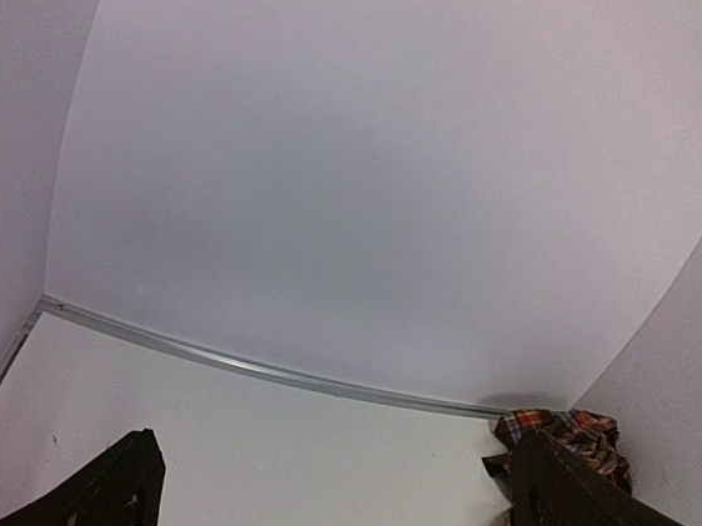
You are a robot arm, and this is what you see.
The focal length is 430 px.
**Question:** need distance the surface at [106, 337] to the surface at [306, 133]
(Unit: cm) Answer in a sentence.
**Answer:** Measured point to point, the surface at [106, 337] and the surface at [306, 133] are 40.6 cm apart.

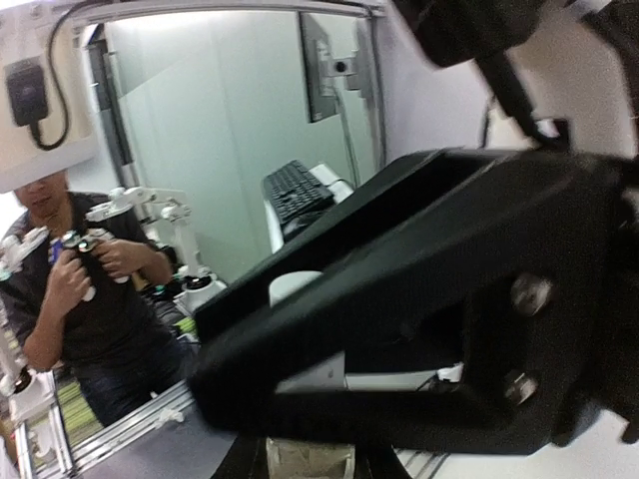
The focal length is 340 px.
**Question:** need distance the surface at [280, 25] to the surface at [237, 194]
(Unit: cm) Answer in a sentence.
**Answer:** Measured point to point, the surface at [280, 25] and the surface at [237, 194] are 95.1 cm apart.

